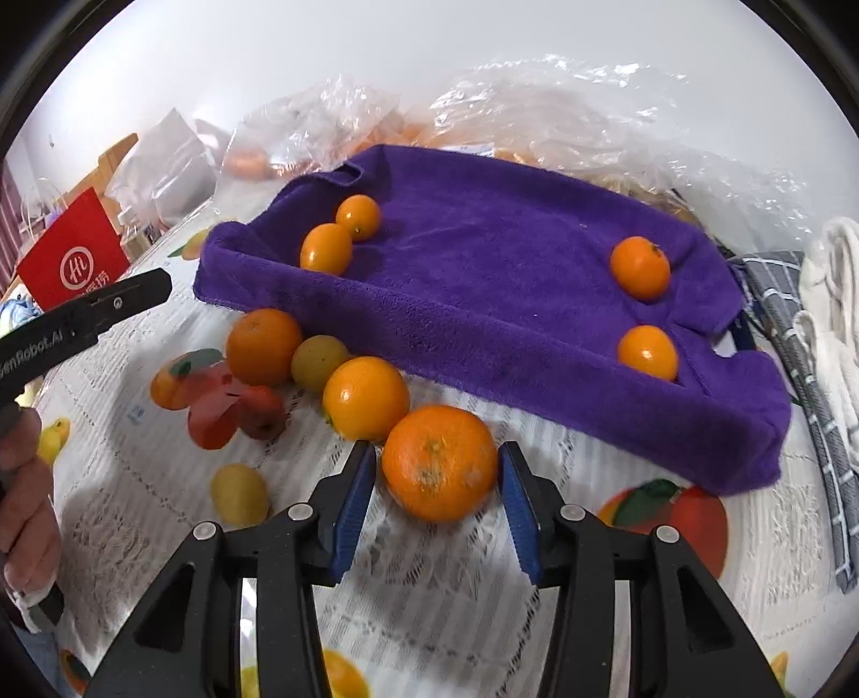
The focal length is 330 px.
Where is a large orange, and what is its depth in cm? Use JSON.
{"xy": [439, 459], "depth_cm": 10.0}
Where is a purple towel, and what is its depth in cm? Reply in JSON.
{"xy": [484, 286], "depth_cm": 18.7}
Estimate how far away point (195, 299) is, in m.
0.190
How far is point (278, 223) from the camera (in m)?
0.194
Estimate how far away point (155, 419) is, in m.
0.133
